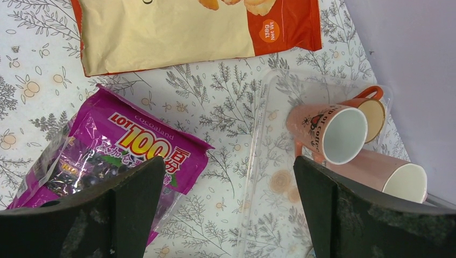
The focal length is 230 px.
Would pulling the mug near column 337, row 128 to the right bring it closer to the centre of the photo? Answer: No
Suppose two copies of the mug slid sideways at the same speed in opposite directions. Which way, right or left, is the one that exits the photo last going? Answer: Left
